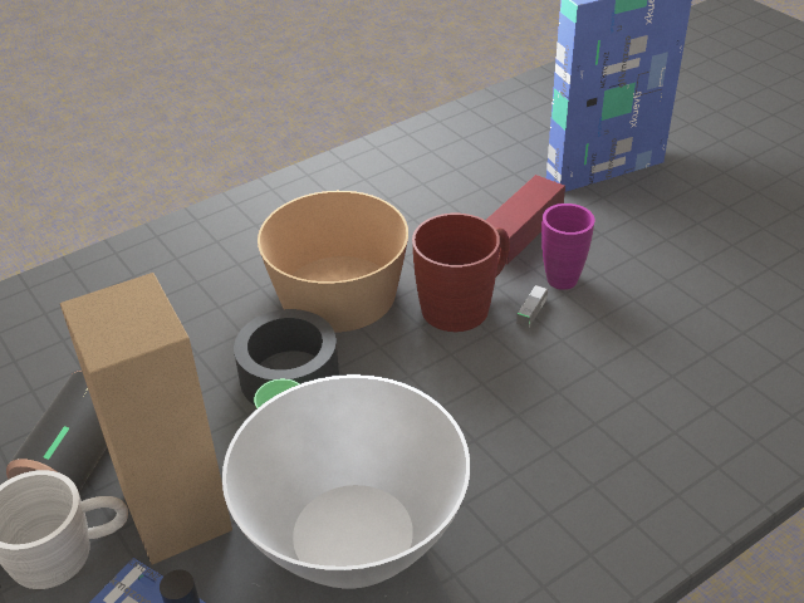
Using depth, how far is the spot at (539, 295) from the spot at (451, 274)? 13.1 cm
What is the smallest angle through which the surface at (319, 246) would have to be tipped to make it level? 78 degrees
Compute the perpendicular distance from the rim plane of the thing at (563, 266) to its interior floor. 8.5 cm
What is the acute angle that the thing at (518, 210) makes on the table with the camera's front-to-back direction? 38 degrees
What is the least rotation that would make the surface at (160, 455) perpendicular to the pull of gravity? 90 degrees
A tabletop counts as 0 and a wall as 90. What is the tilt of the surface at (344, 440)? 62 degrees
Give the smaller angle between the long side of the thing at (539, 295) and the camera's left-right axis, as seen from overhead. 62 degrees
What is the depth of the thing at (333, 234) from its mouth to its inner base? 8.2 cm
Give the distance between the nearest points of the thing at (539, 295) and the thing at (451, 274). 3.1 cm
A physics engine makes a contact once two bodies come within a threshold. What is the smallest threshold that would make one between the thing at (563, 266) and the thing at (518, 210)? 4.0 cm
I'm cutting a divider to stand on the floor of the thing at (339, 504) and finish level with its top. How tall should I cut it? 9.6 cm
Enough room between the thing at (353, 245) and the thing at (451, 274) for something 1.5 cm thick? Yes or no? no
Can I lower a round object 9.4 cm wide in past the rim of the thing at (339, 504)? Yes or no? yes
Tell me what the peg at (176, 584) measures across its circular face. 2.7 cm
